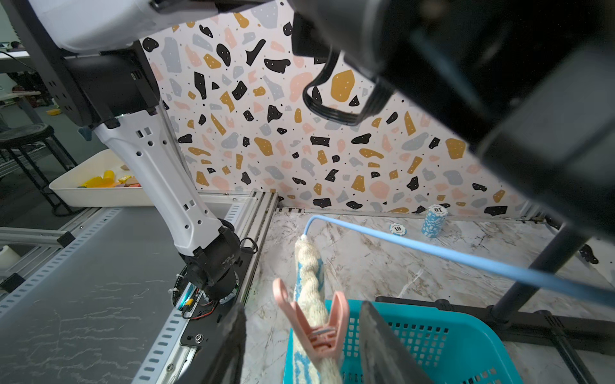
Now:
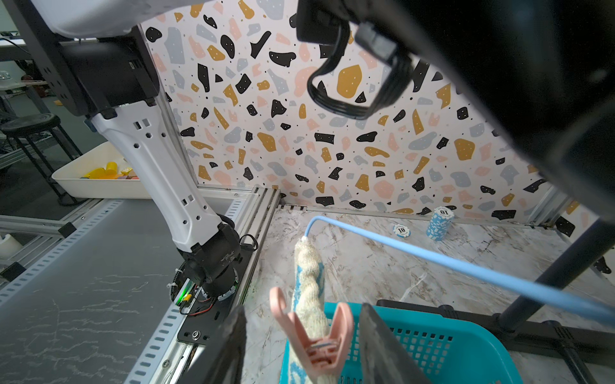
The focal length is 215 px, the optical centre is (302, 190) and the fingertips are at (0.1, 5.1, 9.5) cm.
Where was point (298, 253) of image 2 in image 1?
[298, 251]
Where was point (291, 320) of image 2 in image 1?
[293, 307]
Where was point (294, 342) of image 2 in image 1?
[296, 327]
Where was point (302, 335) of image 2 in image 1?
[303, 323]
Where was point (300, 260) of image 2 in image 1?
[300, 257]
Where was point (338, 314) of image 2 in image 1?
[335, 301]
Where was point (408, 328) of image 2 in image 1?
[406, 322]
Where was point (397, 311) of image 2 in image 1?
[395, 306]
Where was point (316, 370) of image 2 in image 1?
[318, 354]
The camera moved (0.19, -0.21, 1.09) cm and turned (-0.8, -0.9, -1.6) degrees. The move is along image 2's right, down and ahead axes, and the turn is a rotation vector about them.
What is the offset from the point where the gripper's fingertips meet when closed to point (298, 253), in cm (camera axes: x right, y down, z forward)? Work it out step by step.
In image 1: (298, 251)
Lens distortion: small
Corrected for the turn = (298, 251) rotated by (0.8, 0.9, 1.6) degrees = (300, 248)
Parallax in y = 248 − 253 = -5 px, too small to triangulate
Depth ≈ 16.1 cm
Right of the camera ≈ -0.4 cm
Down from the camera ≈ 4.4 cm
From the fingertips = (right, down, depth) − fingertips = (-0.4, 4.4, 16.1) − (0.1, 5.1, 9.5) = (-0.5, -0.7, 6.6) cm
Between the fingers? no
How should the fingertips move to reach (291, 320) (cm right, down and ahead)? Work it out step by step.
In image 1: (293, 307)
Lens distortion: small
Corrected for the turn = (293, 307) rotated by (0.8, 0.9, 1.6) degrees = (293, 303)
Parallax in y = 303 − 320 = -17 px
Pixels from centre = 303 − 190 = 113 px
Depth = (focal length × move down − pixels from centre × move ahead) / parallax = (215 × (-0.21) − 113 × 1.09) / (-17) = (-45.15 − 123.17) / (-17) = -168.32 / (-17) = 9.9 cm
Right of the camera ≈ -0.5 cm
Down from the camera ≈ 5.5 cm
From the fingertips = (right, down, depth) − fingertips = (-0.5, 5.5, 9.9) − (0.1, 5.1, 9.5) = (-0.6, 0.4, 0.4) cm
Between the fingers? yes
